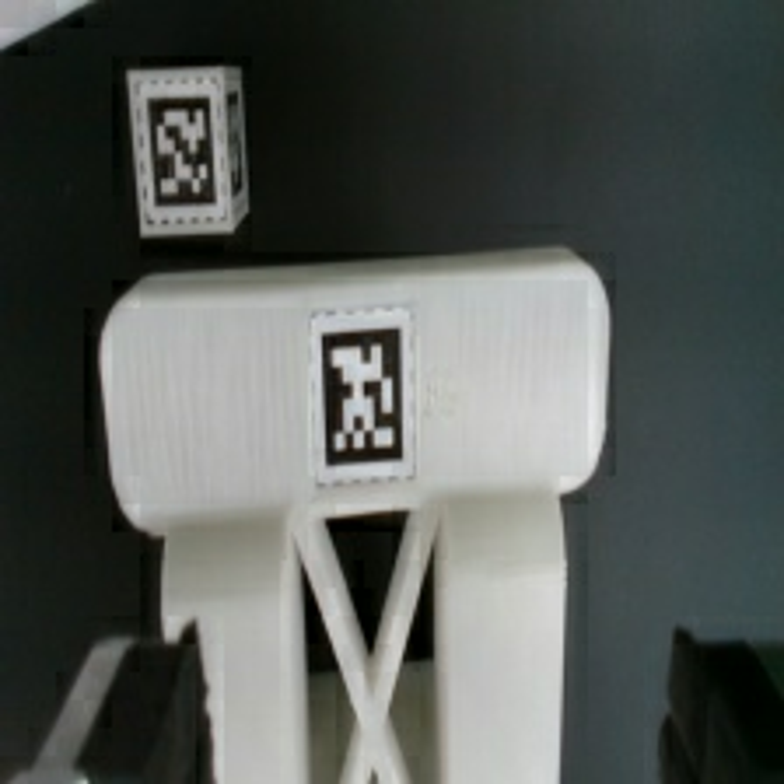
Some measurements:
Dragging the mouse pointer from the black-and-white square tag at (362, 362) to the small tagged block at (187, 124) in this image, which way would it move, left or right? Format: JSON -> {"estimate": "left"}
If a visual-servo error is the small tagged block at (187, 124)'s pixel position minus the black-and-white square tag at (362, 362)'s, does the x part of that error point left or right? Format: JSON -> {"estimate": "left"}
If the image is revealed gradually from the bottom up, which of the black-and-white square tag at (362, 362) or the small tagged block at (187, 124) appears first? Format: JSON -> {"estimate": "the black-and-white square tag"}
